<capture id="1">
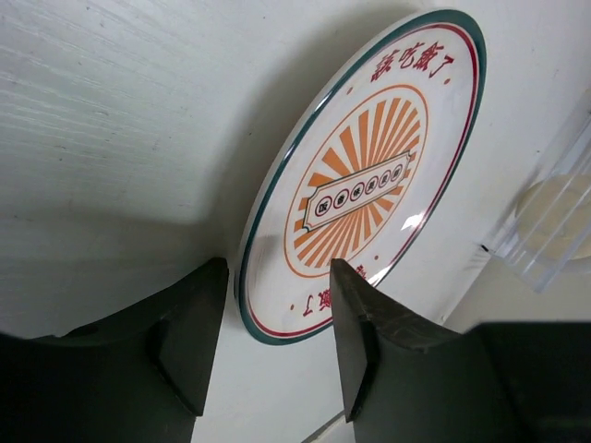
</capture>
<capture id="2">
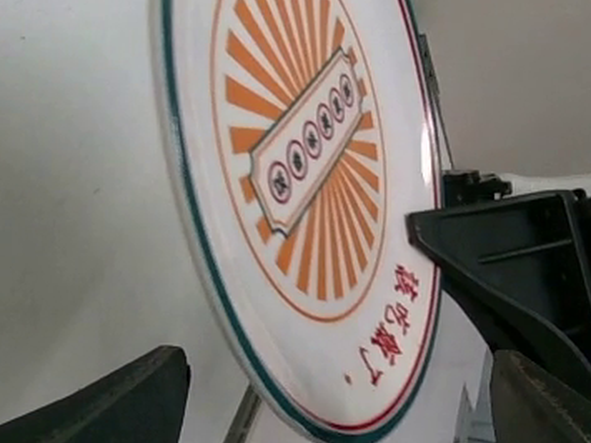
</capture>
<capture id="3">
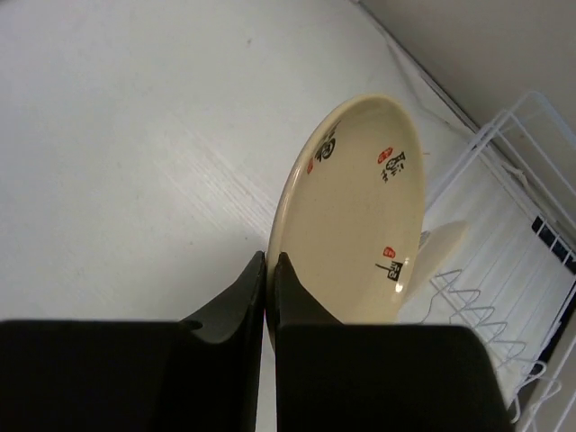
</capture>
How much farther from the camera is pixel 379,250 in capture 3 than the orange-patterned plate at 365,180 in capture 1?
3.8 centimeters
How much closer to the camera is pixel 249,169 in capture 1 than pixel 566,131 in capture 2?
75.8 centimeters
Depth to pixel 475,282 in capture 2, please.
26.3 centimeters
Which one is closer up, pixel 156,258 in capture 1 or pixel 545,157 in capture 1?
pixel 156,258 in capture 1
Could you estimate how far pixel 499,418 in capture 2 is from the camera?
13.1 centimeters
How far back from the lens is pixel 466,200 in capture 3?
50.9 centimeters
